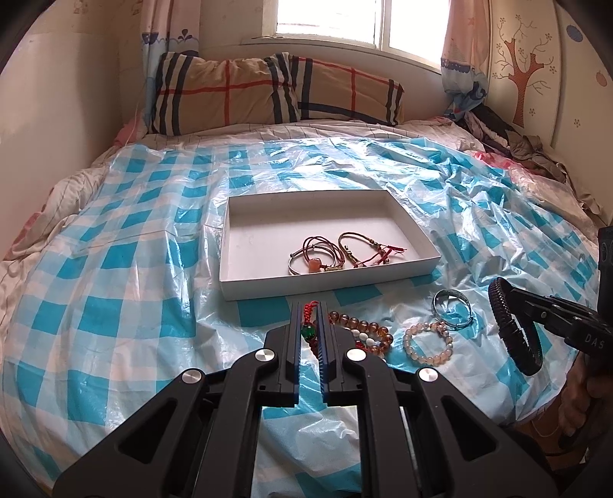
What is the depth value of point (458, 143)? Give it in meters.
Looks like 0.860 m.
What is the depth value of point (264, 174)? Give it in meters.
Looks like 0.530 m.
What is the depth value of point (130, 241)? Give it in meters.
Looks like 0.304 m.
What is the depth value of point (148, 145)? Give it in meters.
Looks like 0.703 m.
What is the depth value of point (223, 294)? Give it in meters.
Looks like 0.252 m.
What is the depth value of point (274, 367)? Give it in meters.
Looks like 0.076 m.
